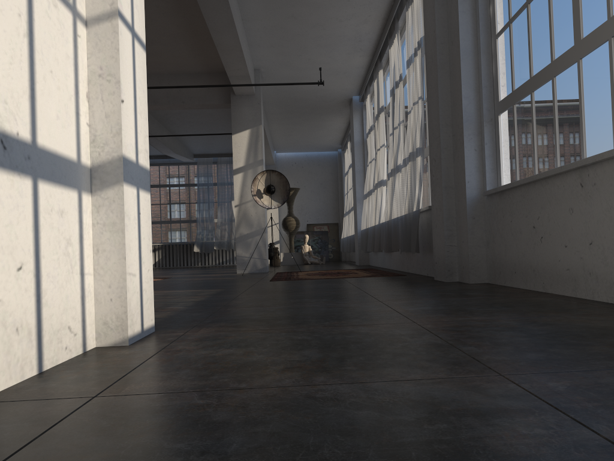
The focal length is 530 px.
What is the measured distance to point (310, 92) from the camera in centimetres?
1199

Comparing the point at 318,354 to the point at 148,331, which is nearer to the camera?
the point at 318,354

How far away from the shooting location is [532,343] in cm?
192

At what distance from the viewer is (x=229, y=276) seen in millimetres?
9056

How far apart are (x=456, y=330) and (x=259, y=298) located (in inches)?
93.0

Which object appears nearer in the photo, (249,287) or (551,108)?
(551,108)

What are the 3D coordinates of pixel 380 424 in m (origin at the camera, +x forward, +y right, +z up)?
(1.10, 0.11, -0.38)

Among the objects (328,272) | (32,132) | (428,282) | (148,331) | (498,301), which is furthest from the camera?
(328,272)

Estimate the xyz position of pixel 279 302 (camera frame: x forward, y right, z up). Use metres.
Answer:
(3.92, -0.37, -0.44)

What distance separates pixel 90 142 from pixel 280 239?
17.0 metres

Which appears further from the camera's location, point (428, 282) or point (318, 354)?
point (428, 282)

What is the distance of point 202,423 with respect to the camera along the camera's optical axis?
1148 mm

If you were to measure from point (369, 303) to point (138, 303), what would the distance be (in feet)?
5.40

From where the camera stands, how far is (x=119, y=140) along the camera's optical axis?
224 cm

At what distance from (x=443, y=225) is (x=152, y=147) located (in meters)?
14.1

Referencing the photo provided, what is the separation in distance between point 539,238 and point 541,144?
0.75 metres

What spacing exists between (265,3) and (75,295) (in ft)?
22.0

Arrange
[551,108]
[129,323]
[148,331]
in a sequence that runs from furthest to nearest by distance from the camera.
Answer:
[551,108]
[148,331]
[129,323]

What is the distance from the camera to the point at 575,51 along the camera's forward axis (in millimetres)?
3542

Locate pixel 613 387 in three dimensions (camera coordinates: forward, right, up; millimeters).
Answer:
(1304, 698, -357)

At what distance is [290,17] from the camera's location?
814 centimetres

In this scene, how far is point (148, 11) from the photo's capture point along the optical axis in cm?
778

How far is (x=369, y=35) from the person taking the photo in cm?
894
